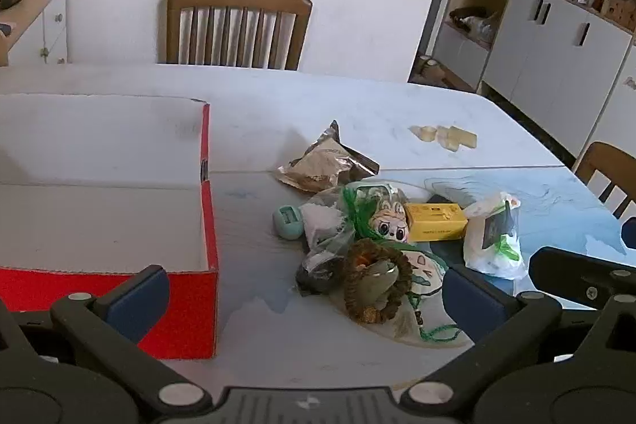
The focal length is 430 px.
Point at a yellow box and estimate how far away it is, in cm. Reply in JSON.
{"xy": [437, 222], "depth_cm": 44.7}
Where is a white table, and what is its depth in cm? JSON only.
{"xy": [255, 112], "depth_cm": 62.3}
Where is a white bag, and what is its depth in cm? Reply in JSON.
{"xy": [496, 241], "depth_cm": 42.0}
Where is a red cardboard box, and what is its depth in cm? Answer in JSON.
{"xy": [44, 289], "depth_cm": 21.1}
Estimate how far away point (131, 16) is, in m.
1.22
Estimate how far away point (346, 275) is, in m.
0.35
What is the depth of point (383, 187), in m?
0.49
